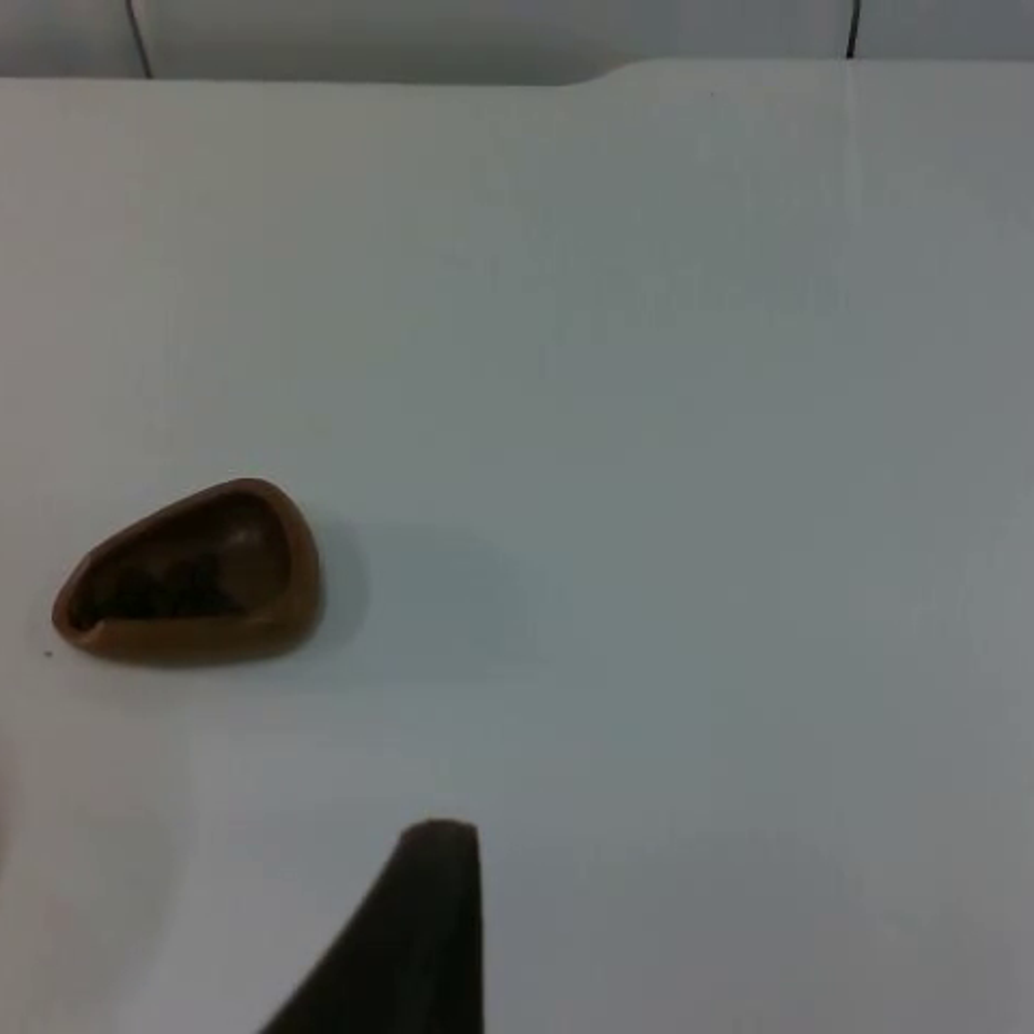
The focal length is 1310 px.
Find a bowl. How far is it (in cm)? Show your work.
Location: (210, 580)
Endpoints: (57, 597), (317, 557)
Apparent span = √((317 − 57)² + (597 − 557)²) = 263 px
Physical span ≈ 9.3 cm
Distance = focal length × physical span ÷ apparent span = 1310 × 9.3 ÷ 263 = 46.3 cm
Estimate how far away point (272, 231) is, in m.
0.643
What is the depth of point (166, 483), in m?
0.536
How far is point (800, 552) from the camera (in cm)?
49.9
